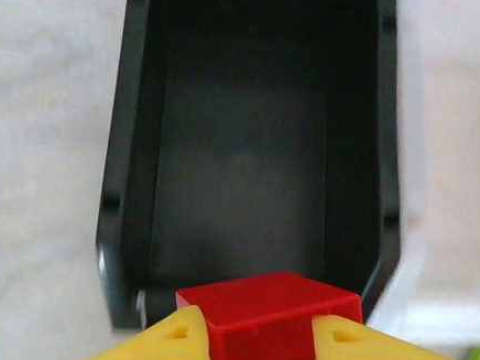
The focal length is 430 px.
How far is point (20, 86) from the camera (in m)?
0.247
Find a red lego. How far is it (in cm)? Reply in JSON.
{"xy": [266, 311], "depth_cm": 8.3}
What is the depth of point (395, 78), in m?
0.191
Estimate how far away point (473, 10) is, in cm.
22.4
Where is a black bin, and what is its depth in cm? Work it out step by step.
Position in the image: (129, 129)
Edges: (110, 126), (398, 155)
Size in the image = √((398 - 110)² + (155 - 126)²) = 289 px
True size ≈ 12.0 cm
Distance = focal length · true size / size in the image = 430 · 12.0 / 289 = 17.9 cm
